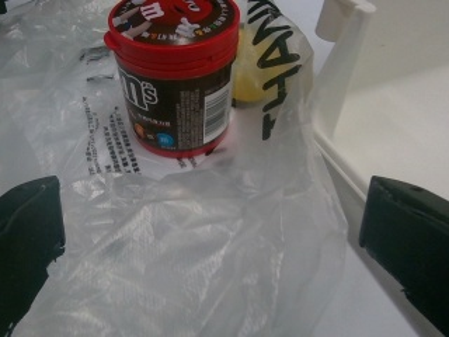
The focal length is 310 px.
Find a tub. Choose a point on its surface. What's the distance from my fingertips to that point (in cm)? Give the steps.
Where the fingertips would meet: at (208, 185), depth: about 11.2 cm
Tub: at (176, 75), depth: about 13.8 cm
Ahead = object depth - fingertip depth = 13.8 - 11.2 = 2.6 cm
Right of the fingertips: about -1.3 cm
Down from the fingertips: about -4.9 cm
Distance = sqrt(ahead^2 + right^2 + down^2) = sqrt(2.6^2 + (-1.3)^2 + (-4.9)^2) = 5.7 cm
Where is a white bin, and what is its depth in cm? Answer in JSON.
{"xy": [420, 98], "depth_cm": 20.9}
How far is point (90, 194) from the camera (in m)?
0.136
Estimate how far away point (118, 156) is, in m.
0.187
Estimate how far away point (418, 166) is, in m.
0.174
